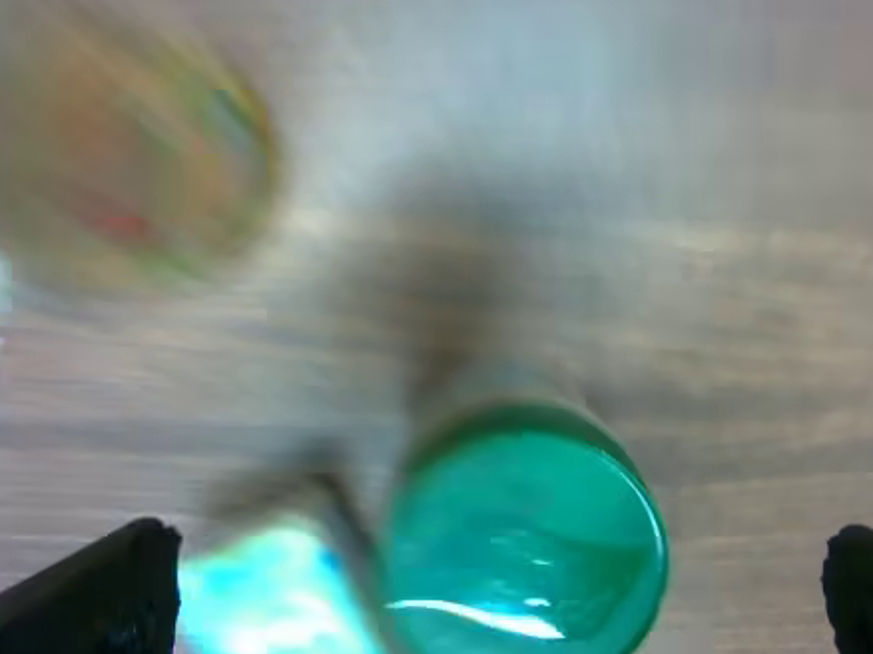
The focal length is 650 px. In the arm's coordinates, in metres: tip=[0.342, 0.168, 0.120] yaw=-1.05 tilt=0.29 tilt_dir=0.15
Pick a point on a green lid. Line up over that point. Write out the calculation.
Green lid: pixel (525, 561)
Spot straight below the gripper: (494, 450)
Error right in the picture ≈ 0.006 m
Error up in the picture ≈ -0.023 m
Picture right, in the arm's axes = (cos(yaw), sin(yaw)) = (cos(-1.05), sin(-1.05)) = (0.498, -0.867)
Picture up, in the arm's axes = (-sin(yaw), cos(yaw)) = (0.867, 0.498)
Move = error right × picture right + error up × picture up = 0.006 × (0.498, -0.867) + (-0.023) × (0.867, 0.498) = (-0.017, -0.017) m
Goal = tip + move = (0.342, 0.168) + (-0.017, -0.017) = (0.325, 0.151) m
Distance to move = √((-0.017)² + (-0.017)²) = 0.024 m
Already lined up (within 0.02 m)? 0.024 ≥ 0.02, so no
